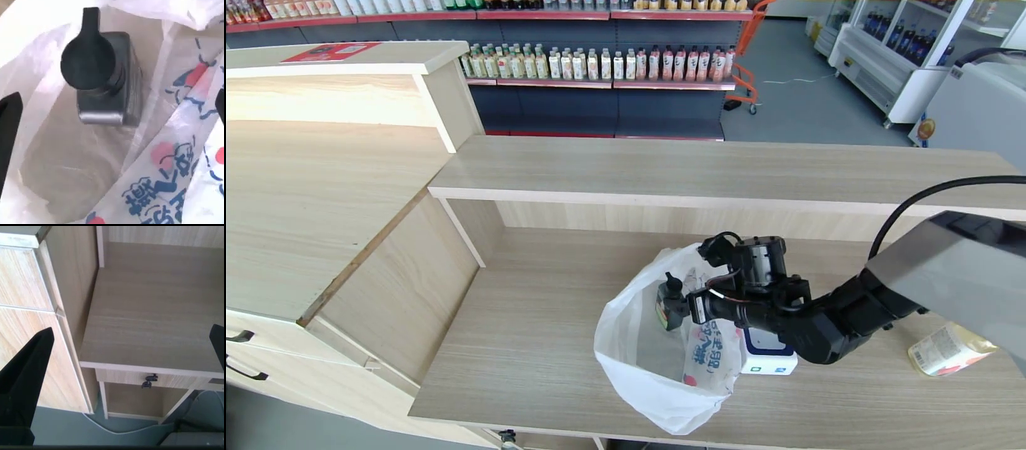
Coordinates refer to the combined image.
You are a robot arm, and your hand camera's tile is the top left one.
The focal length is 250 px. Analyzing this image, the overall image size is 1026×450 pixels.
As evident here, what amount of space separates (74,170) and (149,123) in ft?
0.29

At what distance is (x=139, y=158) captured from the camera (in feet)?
0.79

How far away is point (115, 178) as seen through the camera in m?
0.24

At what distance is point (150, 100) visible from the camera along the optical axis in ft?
0.79

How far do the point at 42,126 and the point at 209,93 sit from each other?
162 mm

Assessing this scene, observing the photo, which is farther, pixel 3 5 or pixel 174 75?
pixel 3 5

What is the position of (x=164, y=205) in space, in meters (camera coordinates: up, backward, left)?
(-0.083, -0.222, -0.046)

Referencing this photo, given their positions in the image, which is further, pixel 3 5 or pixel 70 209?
pixel 3 5

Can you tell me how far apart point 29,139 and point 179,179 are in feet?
0.49

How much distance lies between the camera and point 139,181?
0.24 metres

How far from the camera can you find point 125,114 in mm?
152

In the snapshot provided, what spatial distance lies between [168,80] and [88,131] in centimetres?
9.4

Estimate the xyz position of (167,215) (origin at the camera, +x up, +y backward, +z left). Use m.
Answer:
(-0.090, -0.218, -0.048)

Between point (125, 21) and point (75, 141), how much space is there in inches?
5.04

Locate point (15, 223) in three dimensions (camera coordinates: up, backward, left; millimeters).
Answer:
(-100, -217, 87)

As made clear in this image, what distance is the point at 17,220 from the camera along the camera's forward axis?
219mm

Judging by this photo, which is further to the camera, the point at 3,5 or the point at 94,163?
the point at 3,5

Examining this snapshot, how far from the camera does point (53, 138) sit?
253 mm

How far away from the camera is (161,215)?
8.68 inches

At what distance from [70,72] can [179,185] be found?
15.3 cm

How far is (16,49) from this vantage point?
0.19 m
